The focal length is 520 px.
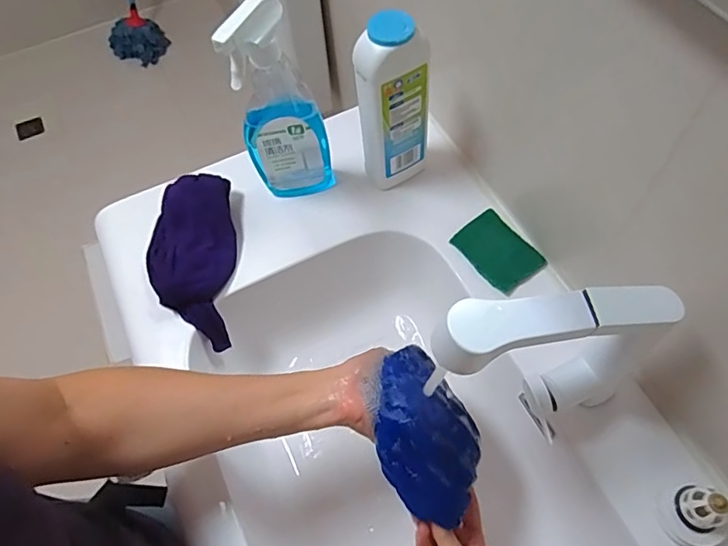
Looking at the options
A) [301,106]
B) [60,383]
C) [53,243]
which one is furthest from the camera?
[53,243]

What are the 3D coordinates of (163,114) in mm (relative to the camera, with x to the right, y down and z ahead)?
(-806, -637, 2125)

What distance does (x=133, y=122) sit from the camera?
83.22 inches

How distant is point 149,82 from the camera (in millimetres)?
2115

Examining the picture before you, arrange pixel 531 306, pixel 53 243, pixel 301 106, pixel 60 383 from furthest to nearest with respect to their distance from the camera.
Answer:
pixel 53 243, pixel 301 106, pixel 60 383, pixel 531 306

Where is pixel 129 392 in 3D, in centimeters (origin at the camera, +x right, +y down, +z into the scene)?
(-18.8, 9.6, 42.5)

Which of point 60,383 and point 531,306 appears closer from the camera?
point 531,306

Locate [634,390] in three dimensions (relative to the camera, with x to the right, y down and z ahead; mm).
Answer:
(279, 121, 531)

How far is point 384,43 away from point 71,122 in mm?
1952

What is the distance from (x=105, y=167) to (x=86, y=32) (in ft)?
1.825

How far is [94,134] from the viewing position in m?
2.073

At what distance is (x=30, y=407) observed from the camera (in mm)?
365

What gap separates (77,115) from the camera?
2.058m

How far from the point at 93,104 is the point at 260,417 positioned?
2048 millimetres

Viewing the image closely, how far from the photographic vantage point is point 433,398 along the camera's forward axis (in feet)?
1.600

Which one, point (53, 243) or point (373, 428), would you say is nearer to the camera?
point (373, 428)

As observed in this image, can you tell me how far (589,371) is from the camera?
1.604 feet

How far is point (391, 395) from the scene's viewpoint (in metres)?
0.494

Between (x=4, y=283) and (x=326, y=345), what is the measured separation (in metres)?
1.745

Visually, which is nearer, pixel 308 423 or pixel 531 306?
pixel 531 306

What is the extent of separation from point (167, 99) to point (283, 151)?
5.720ft

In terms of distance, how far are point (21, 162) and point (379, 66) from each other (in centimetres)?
197.9

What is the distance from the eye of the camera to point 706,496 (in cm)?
43.3
